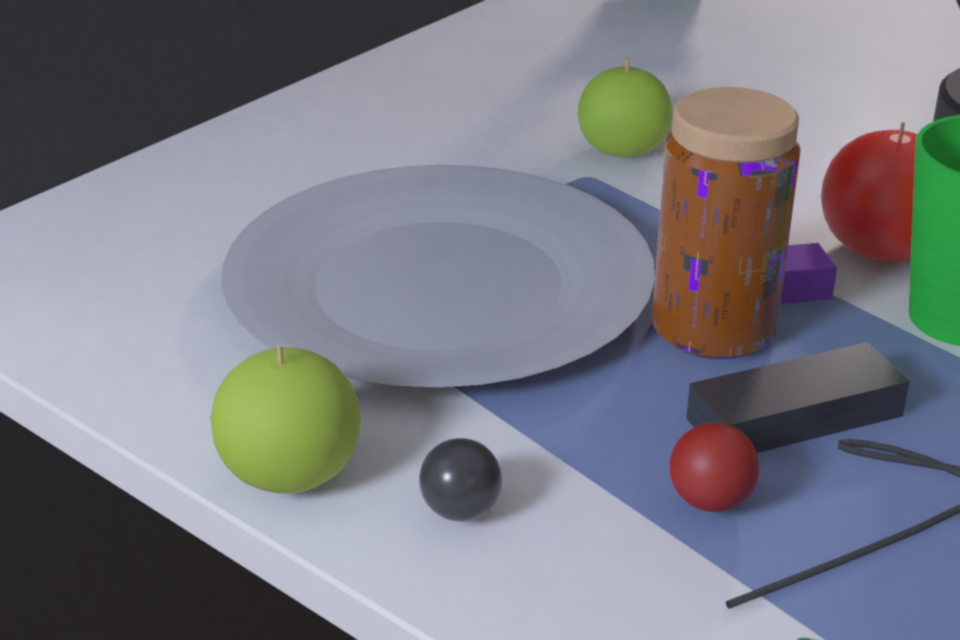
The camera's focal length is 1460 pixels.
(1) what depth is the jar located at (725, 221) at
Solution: 762 millimeters
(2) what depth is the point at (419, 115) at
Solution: 1087 millimeters
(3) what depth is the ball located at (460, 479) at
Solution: 677 millimeters
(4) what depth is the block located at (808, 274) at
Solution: 856 millimeters
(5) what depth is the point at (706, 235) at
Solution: 770 millimeters
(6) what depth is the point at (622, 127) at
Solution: 991 millimeters
